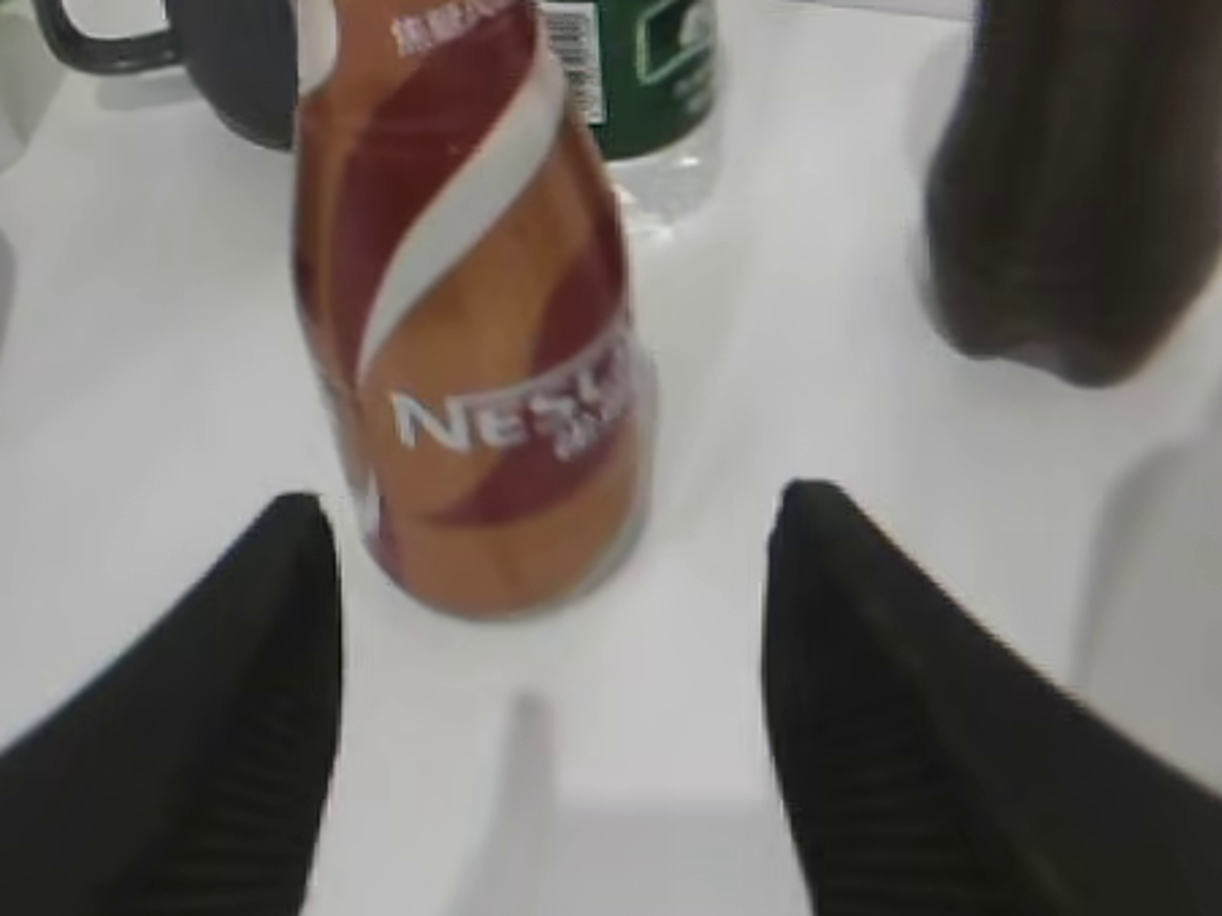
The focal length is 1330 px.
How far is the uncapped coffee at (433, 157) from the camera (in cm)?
20.3
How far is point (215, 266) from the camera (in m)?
0.33
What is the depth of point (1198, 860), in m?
0.07
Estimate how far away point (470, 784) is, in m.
0.22
